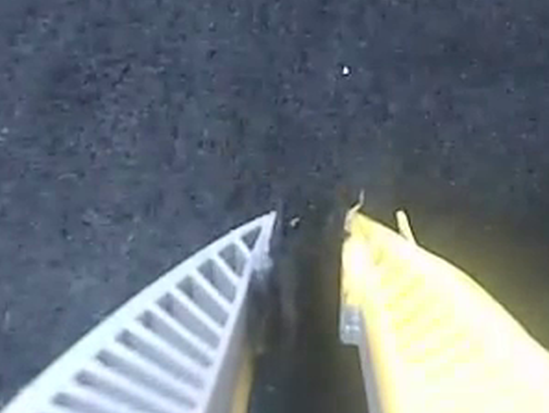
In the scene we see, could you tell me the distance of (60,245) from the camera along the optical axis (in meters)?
0.14

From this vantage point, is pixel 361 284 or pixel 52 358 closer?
pixel 361 284

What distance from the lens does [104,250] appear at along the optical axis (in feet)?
0.46

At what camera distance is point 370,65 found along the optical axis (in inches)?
5.30

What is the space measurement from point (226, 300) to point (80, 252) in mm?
37

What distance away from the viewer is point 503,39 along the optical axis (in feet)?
0.44

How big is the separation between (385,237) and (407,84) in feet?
0.09

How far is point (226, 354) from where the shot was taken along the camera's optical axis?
0.334 ft

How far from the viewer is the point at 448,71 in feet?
0.44

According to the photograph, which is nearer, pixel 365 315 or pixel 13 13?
pixel 365 315

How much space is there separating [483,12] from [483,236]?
0.120ft

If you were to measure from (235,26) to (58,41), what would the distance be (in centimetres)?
2.8

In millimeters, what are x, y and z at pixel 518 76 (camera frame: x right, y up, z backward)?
(40, 21, -133)

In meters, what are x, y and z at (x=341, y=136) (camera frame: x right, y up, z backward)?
(0.011, 0.011, -0.135)

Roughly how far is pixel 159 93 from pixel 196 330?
0.05 meters

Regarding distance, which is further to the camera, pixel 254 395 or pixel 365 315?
pixel 254 395

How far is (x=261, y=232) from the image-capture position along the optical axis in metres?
0.13

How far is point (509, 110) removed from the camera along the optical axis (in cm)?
13.3

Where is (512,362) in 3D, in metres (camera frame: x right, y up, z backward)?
(0.026, -0.017, -0.092)

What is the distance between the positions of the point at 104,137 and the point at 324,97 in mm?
36

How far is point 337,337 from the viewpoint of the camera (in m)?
0.13
